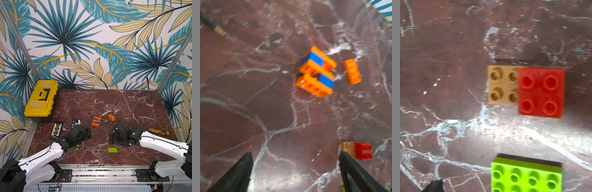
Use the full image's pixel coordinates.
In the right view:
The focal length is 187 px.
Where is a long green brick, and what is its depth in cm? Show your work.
Position in the image: (527, 186)
Edges: (491, 176), (561, 187)
Size in pixels = √((561 - 491)² + (187 - 176)²) = 71 px
True size ≈ 6.2 cm
Depth = focal length · true size / size in pixels = 187 · 6.2 / 71 = 16.3 cm
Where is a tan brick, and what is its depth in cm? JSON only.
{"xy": [500, 84], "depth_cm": 15.7}
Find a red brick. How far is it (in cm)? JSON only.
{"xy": [540, 92], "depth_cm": 12.9}
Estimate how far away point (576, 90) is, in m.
0.152
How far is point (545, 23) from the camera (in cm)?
15.1
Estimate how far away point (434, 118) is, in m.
0.191
